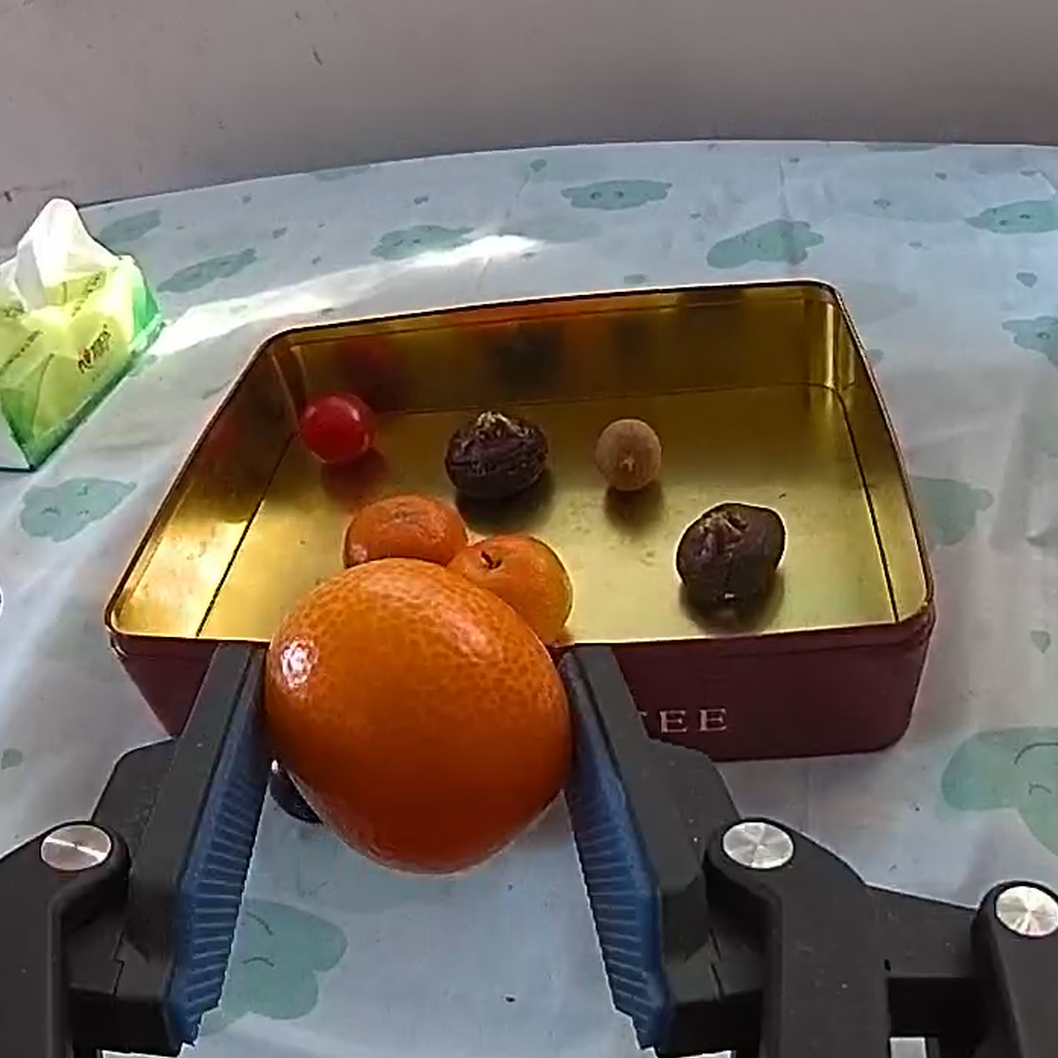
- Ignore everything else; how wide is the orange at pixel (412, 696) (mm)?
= 38
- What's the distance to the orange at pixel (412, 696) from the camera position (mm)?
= 100
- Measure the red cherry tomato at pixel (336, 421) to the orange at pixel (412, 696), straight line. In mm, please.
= 282
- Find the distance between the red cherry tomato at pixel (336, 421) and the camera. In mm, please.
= 379
